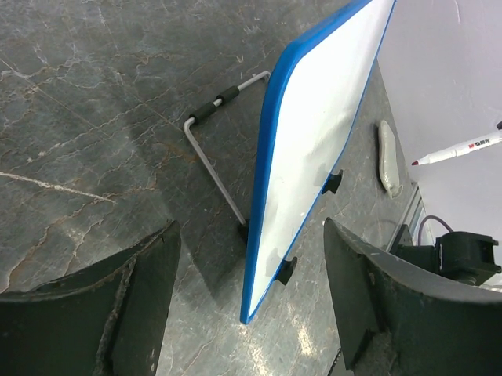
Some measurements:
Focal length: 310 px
Q: Which way, left or right, should the whiteboard at (314, 93) be dragged across the image to reach the white marker at (485, 141)?
A: right
Q: Can you tell me whether moving the gripper 21 centimetres forward would leave its fingertips short of the white marker at (485, 141)?
A: no
Q: If the robot picked up the whiteboard at (314, 93) and carried it to the white marker at (485, 141), would that object end up farther from the camera or closer to it than where it started?
A: farther
